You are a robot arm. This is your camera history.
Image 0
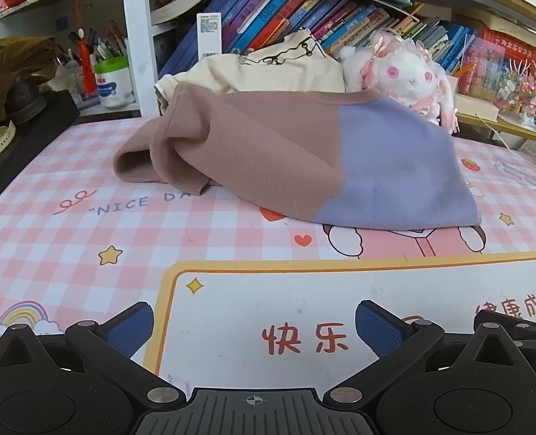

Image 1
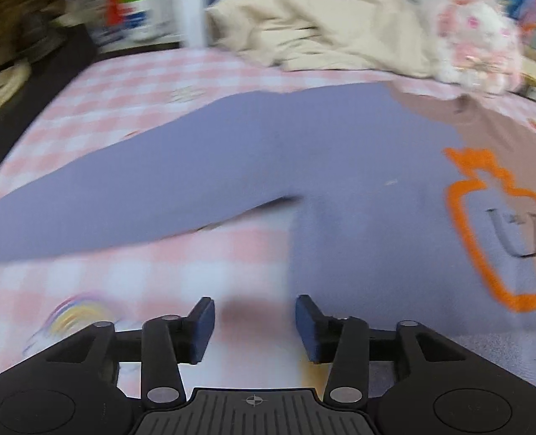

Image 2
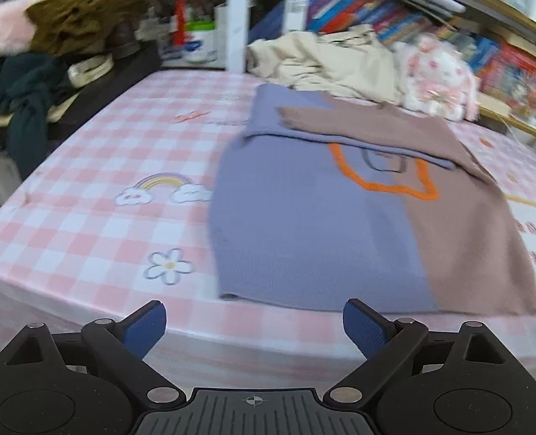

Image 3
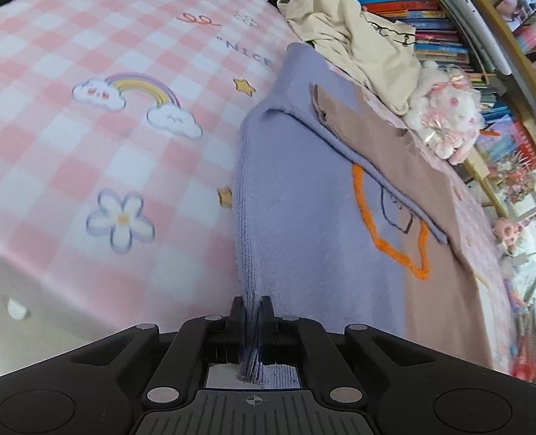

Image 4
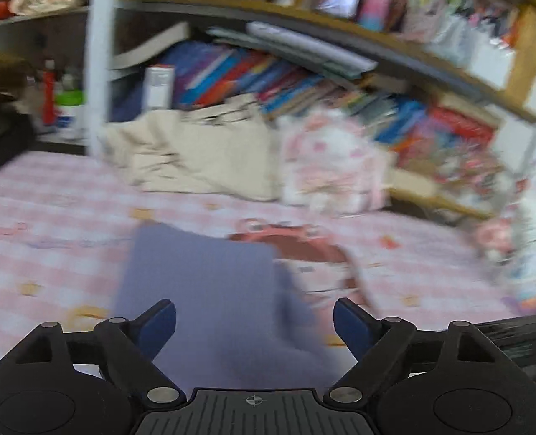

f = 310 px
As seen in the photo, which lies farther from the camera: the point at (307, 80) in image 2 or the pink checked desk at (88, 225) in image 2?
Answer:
the point at (307, 80) in image 2
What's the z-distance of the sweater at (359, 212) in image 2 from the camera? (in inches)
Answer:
11.9 in
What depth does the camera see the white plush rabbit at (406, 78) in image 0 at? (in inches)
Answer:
16.2 in
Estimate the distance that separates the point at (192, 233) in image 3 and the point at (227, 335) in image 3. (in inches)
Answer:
3.8 in
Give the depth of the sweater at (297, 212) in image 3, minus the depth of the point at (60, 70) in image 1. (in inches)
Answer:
-5.1 in
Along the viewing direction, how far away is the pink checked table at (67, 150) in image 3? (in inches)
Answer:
6.3 in
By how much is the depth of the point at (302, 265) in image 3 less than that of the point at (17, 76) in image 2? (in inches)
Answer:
7.8 in
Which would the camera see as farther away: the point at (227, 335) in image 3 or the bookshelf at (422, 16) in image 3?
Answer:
the bookshelf at (422, 16) in image 3
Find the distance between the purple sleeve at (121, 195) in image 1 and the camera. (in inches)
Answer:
8.9 in
